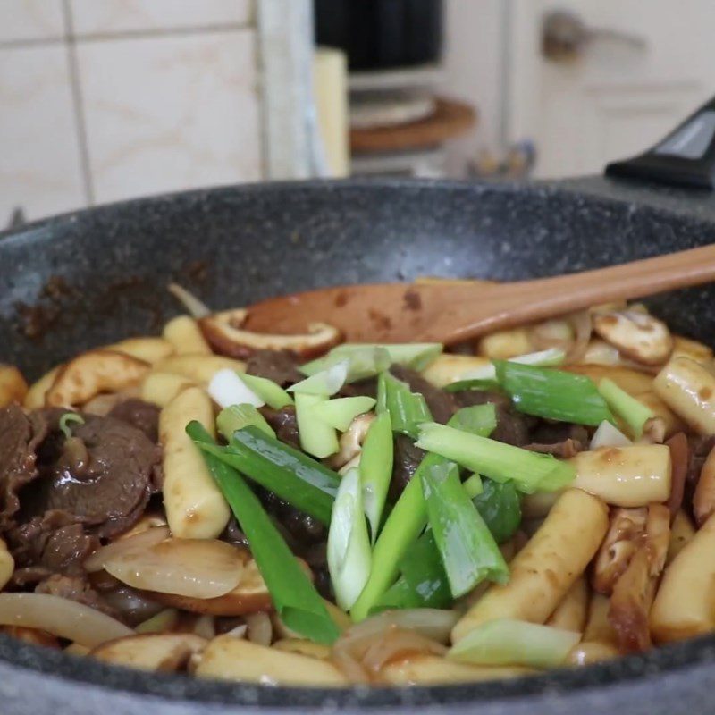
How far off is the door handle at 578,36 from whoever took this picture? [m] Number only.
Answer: 1.66
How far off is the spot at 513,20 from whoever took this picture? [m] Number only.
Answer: 1.59
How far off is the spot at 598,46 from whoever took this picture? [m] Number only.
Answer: 1.69
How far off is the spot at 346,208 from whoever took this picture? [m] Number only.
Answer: 0.90
